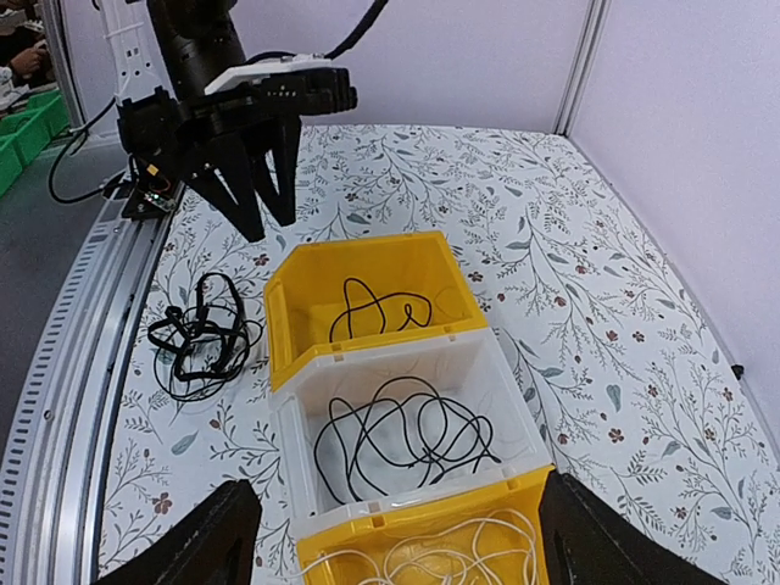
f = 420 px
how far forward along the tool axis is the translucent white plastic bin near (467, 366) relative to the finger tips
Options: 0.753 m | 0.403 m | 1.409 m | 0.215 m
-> 0.215 m
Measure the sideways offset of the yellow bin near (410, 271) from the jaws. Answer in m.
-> 0.019 m to the right.
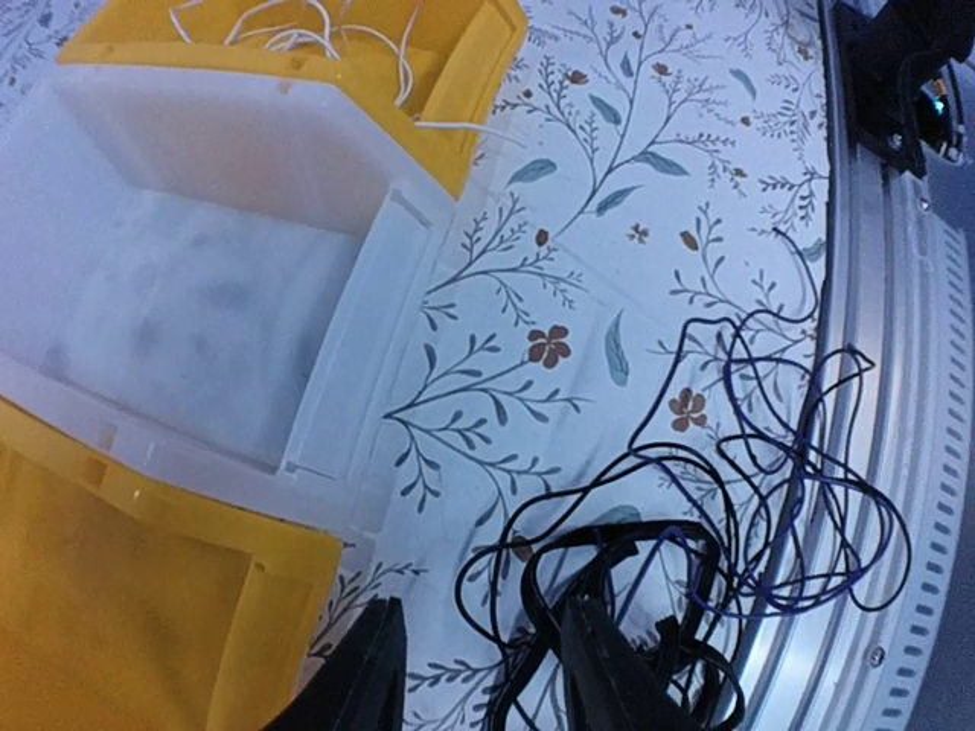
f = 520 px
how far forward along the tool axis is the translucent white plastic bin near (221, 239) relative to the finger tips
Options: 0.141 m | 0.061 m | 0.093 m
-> 0.141 m
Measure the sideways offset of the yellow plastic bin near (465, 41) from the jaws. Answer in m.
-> 0.008 m to the left.
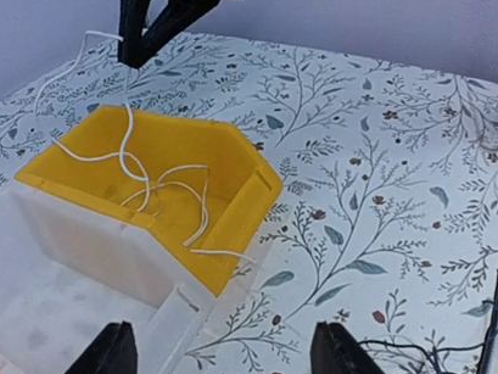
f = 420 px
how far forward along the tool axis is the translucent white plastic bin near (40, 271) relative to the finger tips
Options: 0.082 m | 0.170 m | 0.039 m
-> 0.170 m
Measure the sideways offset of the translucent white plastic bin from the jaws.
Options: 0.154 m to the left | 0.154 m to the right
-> 0.154 m to the left
